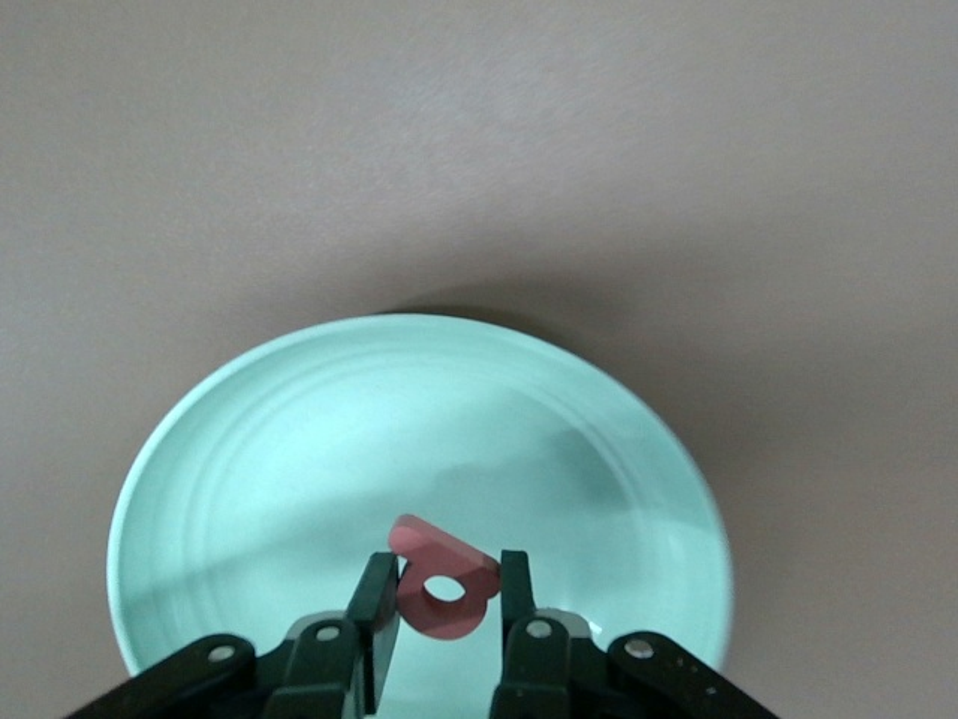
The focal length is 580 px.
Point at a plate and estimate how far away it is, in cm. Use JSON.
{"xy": [261, 495], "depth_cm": 19.8}
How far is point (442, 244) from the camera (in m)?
0.182
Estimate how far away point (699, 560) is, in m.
0.184
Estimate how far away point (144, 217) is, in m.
0.180
